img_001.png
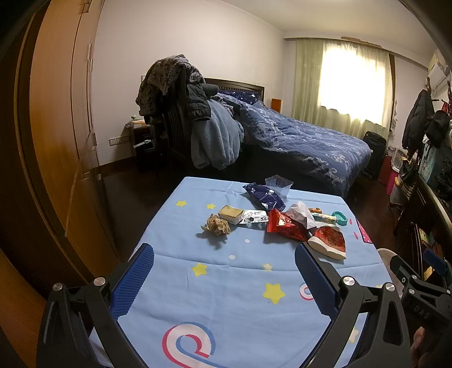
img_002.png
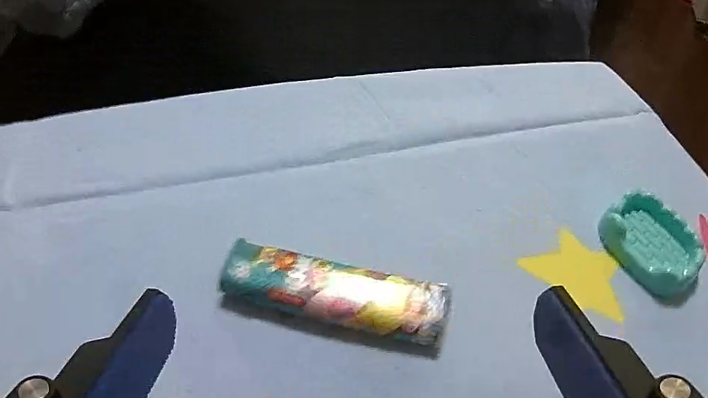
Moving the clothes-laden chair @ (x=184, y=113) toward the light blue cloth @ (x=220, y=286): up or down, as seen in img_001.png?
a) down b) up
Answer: a
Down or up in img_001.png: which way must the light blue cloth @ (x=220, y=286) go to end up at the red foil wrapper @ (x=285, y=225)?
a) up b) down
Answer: a
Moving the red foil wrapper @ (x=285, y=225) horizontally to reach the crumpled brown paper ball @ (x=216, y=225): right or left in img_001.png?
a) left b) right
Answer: a
